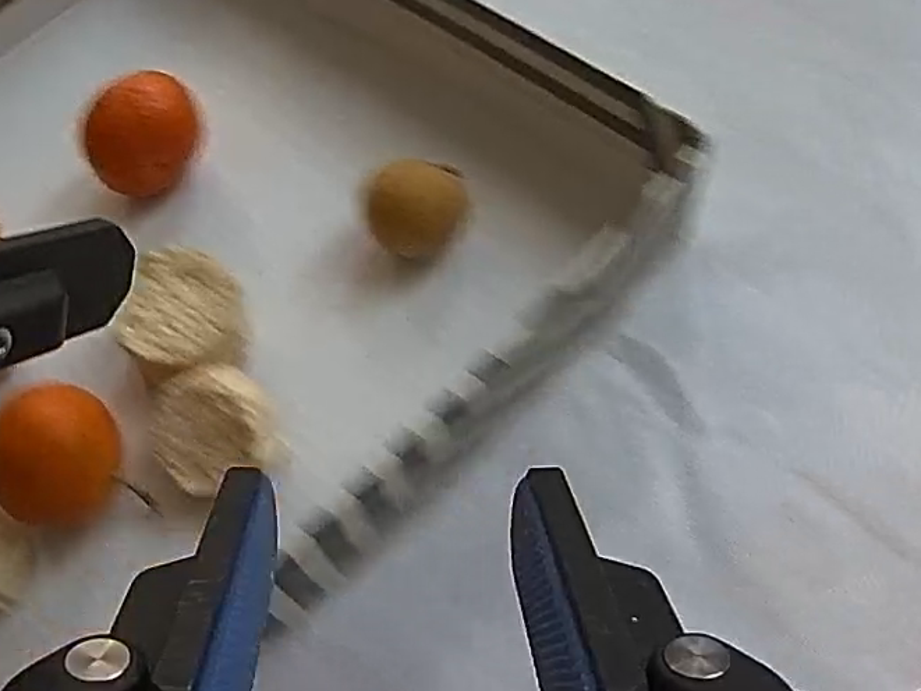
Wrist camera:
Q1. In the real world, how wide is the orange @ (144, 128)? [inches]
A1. 1.2 inches

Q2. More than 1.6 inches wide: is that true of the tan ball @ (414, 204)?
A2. no

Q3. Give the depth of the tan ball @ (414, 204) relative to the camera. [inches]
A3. 7.6 inches

